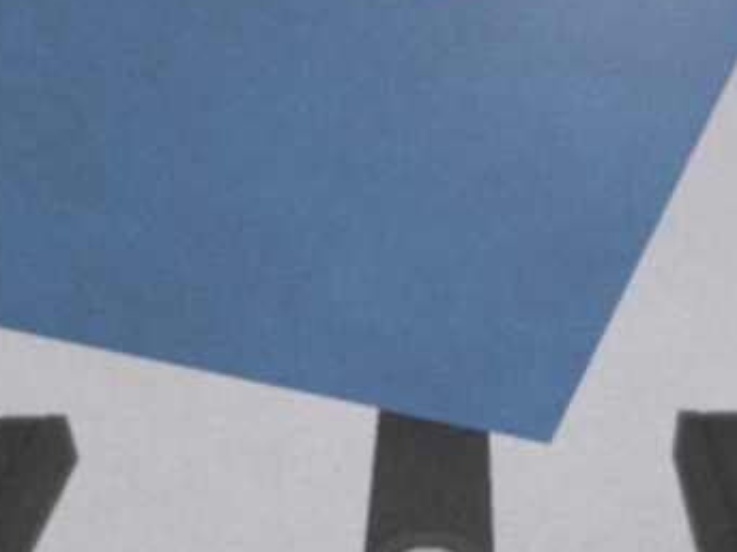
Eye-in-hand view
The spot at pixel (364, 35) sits 0.374 meters from the gripper's fingertips.
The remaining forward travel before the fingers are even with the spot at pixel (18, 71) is 0.356 meters.
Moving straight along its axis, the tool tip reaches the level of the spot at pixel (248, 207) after 0.360 meters.
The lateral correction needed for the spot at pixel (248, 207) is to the left.
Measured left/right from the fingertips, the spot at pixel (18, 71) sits 0.215 meters to the left.
